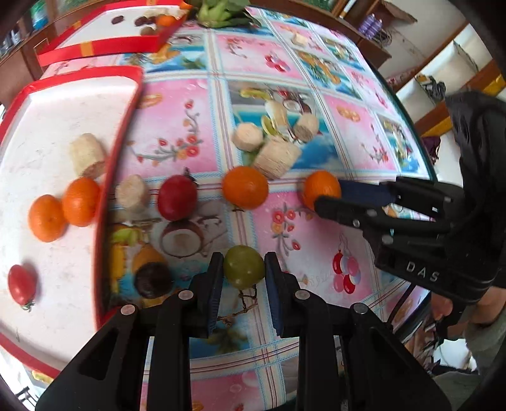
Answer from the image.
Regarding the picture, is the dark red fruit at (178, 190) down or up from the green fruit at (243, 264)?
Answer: Up
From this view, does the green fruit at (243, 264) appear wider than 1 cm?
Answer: Yep
